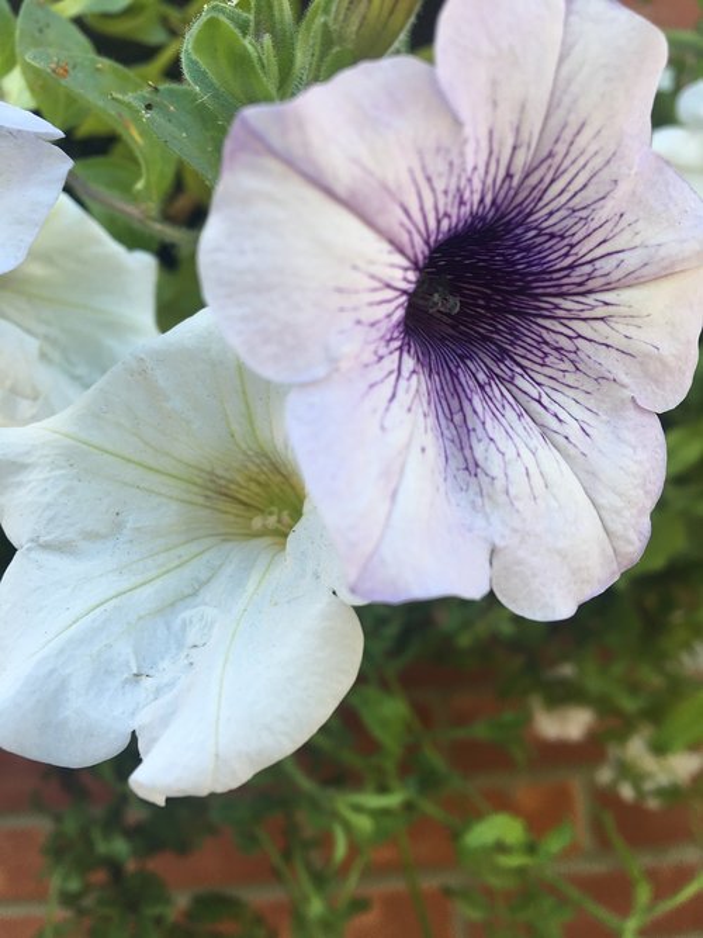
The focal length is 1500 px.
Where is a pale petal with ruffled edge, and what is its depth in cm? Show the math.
Pixel: (328, 218)
Edges: (249, 364), (415, 61)
Apparent size = sqrt((415 - 249)**2 + (364 - 61)**2) = 345 px
True size ~ 3.9 cm
Depth = focal length * true size / apparent size = 1500 * 3.9 / 345 = 17.0 cm
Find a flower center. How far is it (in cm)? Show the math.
Pixel: (259, 498)
Edges: (211, 492), (302, 501)
Apparent size = sqrt((302 - 211)**2 + (501 - 492)**2) = 91 px
True size ~ 1.4 cm
Depth = focal length * true size / apparent size = 1500 * 1.4 / 91 = 23.1 cm
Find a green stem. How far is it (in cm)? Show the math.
Pixel: (134, 214)
Edges: (69, 180), (194, 245)
Apparent size = sqrt((194 - 69)**2 + (245 - 180)**2) = 141 px
True size ~ 2.4 cm
Depth = focal length * true size / apparent size = 1500 * 2.4 / 141 = 25.5 cm
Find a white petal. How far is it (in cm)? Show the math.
Pixel: (255, 679)
Edges: (159, 803), (336, 573)
Apparent size = sqrt((336 - 159)**2 + (803 - 573)**2) = 290 px
True size ~ 3.8 cm
Depth = focal length * true size / apparent size = 1500 * 3.8 / 290 = 19.7 cm
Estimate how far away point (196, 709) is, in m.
0.195
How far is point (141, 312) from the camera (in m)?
0.249
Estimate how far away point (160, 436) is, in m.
0.216
